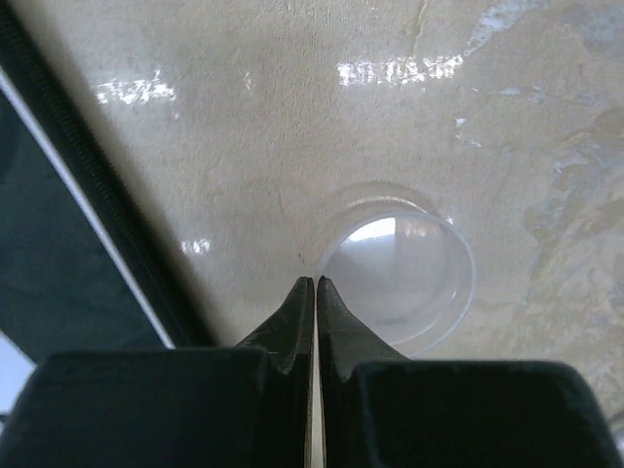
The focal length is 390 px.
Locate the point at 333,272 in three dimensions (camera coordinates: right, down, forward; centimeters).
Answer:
(0.6, 1.4, 16.3)

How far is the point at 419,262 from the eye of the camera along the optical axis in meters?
0.16

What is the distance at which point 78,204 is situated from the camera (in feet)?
0.43

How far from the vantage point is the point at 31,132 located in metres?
0.12

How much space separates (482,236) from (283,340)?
0.11 m

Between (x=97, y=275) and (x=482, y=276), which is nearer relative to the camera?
(x=97, y=275)

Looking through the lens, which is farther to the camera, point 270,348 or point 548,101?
point 548,101

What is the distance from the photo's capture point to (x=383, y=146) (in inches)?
5.74

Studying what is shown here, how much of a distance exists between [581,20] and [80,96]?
17.8cm

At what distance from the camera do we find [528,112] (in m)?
0.14

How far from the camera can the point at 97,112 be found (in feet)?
0.44

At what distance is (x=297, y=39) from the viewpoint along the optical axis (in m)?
0.13

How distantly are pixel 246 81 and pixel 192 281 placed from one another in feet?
0.27

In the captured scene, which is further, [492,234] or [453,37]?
[492,234]

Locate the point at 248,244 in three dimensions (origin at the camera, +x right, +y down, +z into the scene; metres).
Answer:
(-0.029, 0.002, 0.156)

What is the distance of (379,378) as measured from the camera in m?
0.03

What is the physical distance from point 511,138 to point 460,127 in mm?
21
